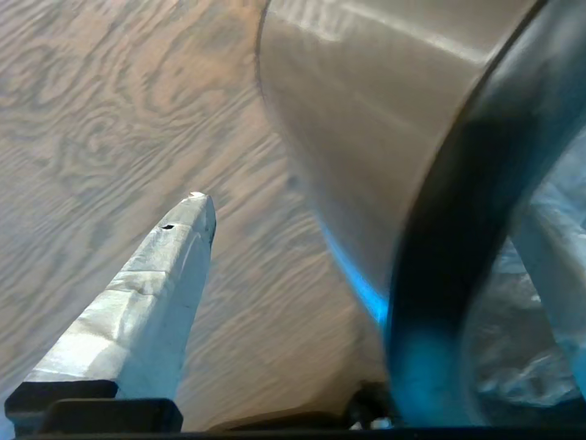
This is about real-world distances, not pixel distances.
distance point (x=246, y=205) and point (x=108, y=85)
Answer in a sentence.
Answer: The segment joining point (x=246, y=205) and point (x=108, y=85) has a length of 6.6 inches.
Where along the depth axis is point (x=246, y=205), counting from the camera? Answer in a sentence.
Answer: The range from the camera to point (x=246, y=205) is 17.0 inches.
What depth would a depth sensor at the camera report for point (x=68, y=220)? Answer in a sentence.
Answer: The range from the camera to point (x=68, y=220) is 16.2 inches.
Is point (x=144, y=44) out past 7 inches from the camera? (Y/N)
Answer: Y
